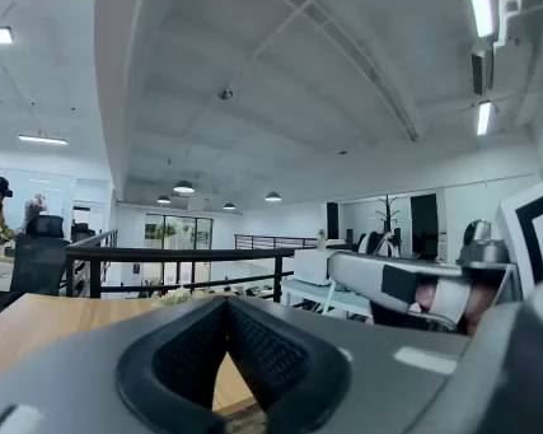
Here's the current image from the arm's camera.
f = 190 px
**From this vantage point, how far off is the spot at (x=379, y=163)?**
5.35 m

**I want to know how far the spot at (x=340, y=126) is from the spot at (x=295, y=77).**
2.00 m

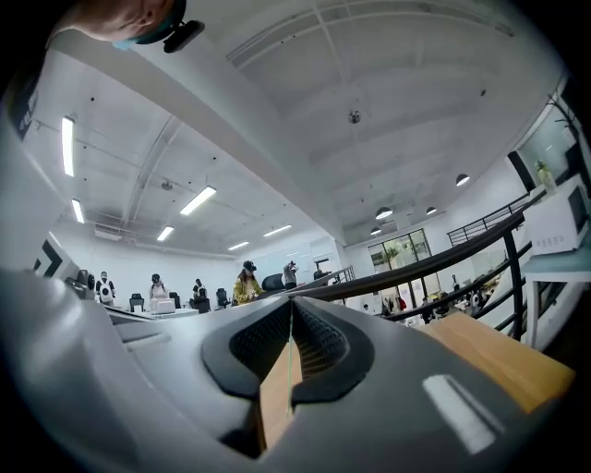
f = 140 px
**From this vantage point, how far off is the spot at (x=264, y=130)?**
1.33 m

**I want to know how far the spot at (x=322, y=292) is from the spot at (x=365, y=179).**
4.56 m

